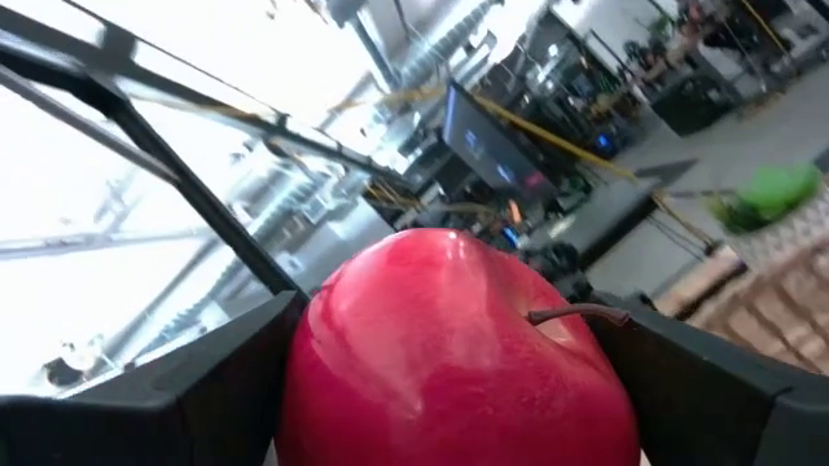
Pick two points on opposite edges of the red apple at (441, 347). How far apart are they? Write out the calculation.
Real size ≈ 6.4 cm
Edges: (293, 347), (599, 347)
Size in pixels = 599 - 293 = 306 px
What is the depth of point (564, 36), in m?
5.15
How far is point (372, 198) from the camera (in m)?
5.42
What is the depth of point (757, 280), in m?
0.33
